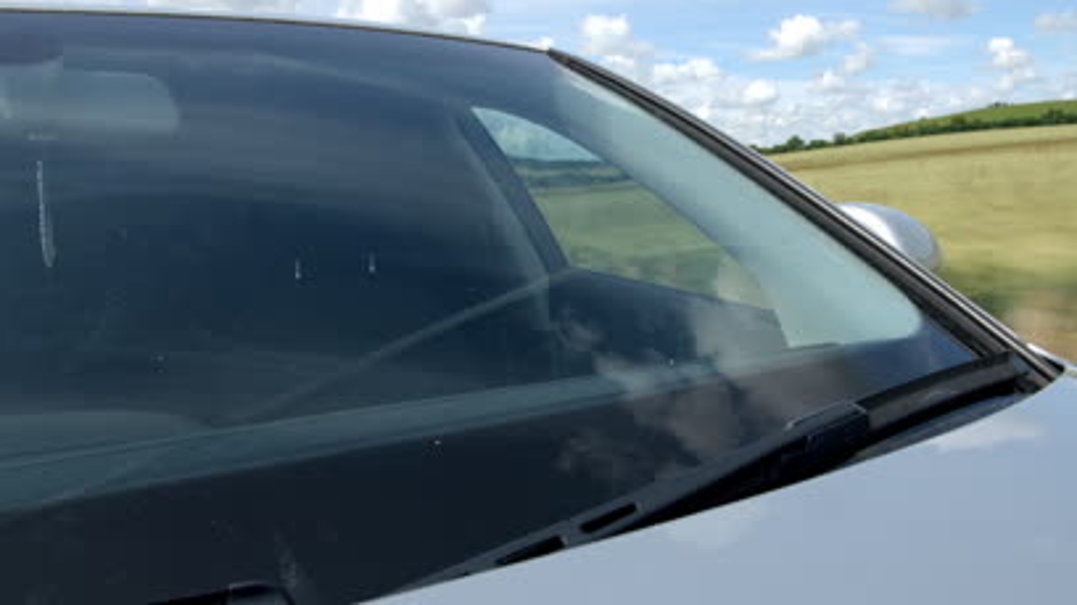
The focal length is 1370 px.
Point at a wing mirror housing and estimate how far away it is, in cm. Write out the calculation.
Location: (898, 233)
Opposite edges: (840, 204), (941, 260)
Size in the image = sqrt((941 - 840)^2 + (260 - 204)^2) = 115 px
Real size: about 15.0 cm
Depth = focal length * real size / size in the image = 1370 * 15.0 / 115 = 178.7 cm
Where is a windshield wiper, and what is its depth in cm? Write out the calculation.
Location: (766, 461)
Opposite edges: (407, 587), (1025, 365)
Size in the image = sqrt((1025 - 407)^2 + (587 - 365)^2) = 657 px
Real size: about 60.8 cm
Depth = focal length * real size / size in the image = 1370 * 60.8 / 657 = 126.8 cm
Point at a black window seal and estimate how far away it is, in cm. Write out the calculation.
Location: (827, 220)
Opposite edges: (547, 51), (1054, 373)
Size in the image = sqrt((1054 - 547)^2 + (373 - 51)^2) = 601 px
Real size: about 68.9 cm
Depth = focal length * real size / size in the image = 1370 * 68.9 / 601 = 157.1 cm
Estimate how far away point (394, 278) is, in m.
1.391
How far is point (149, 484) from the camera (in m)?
1.145
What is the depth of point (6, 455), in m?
1.162
